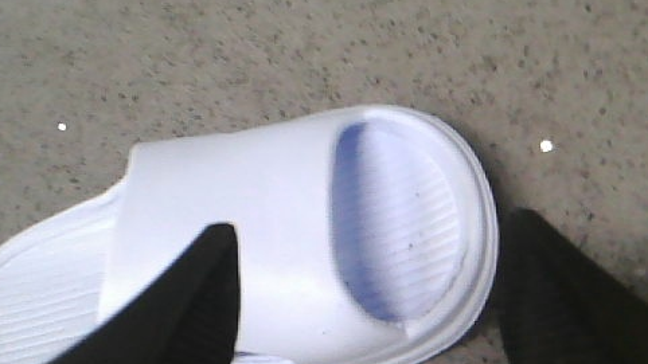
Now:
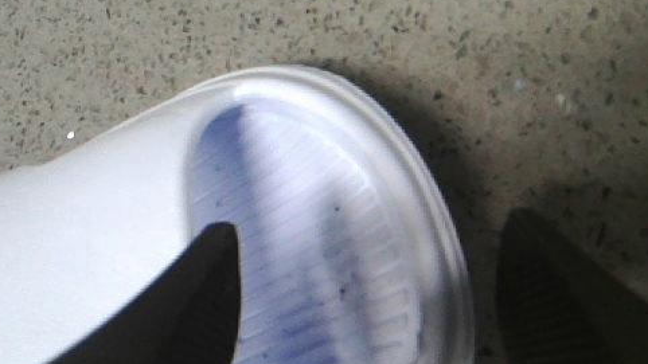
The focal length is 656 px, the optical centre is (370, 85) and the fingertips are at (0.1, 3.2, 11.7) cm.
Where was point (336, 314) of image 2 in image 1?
[405, 258]
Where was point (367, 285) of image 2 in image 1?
[430, 238]
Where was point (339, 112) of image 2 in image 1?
[435, 132]
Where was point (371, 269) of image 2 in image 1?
[435, 229]
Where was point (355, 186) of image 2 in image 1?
[435, 180]
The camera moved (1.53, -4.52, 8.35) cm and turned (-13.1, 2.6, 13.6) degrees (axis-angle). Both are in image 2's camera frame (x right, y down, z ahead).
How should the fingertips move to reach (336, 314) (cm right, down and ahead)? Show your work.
In image 1: (405, 258)
Lens distortion: small
With the camera's turn undone = (405, 258) rotated by (13.1, -2.6, -13.6) degrees = (396, 96)
Disparity in y = 96 − 314 = -218 px
Pixels from centre = 96 − 85 = 11 px
Depth = (focal length × move down − pixels from centre × move ahead) / disparity = (656 × (-4.52) − 11 × 8.35) / (-218) = (-2965.12 − 91.85) / (-218) = -3056.97 / (-218) = 14.0 cm
Right of the camera = (x − centre x) × depth / focal length = (336 − 370) × 14.0 / 656 = -0.7 cm
Down from the camera = (y − centre y) × depth / focal length = (314 − 85) × 14.0 / 656 = 4.9 cm
From the fingertips = (right, down, depth) − fingertips = (-0.7, 4.9, 14.0) − (0.1, 3.2, 11.7) = (-0.8, 1.7, 2.3) cm
Between the fingers? no
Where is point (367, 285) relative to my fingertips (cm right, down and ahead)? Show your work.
In image 1: (430, 238)
Lens distortion: small
With the camera's turn undone = (430, 238) rotated by (13.1, -2.6, -13.6) degrees = (415, 72)
Disparity in y = 72 − 285 = -213 px
Pixels from centre = 72 − 85 = -13 px
Depth = (focal length × move down − pixels from centre × move ahead) / disparity = (656 × (-4.52) − (-13) × 8.35) / (-213) = (-2965.12 − (-108.55)) / (-213) = -2856.57 / (-213) = 13.4 cm
Right of the camera = (x − centre x) × depth / focal length = (367 − 370) × 13.4 / 656 = -0.1 cm
Down from the camera = (y − centre y) × depth / focal length = (285 − 85) × 13.4 / 656 = 4.1 cm
From the fingertips = (right, down, depth) − fingertips = (-0.1, 4.1, 13.4) − (0.1, 3.2, 11.7) = (-0.2, 0.9, 1.7) cm
Between the fingers? maybe
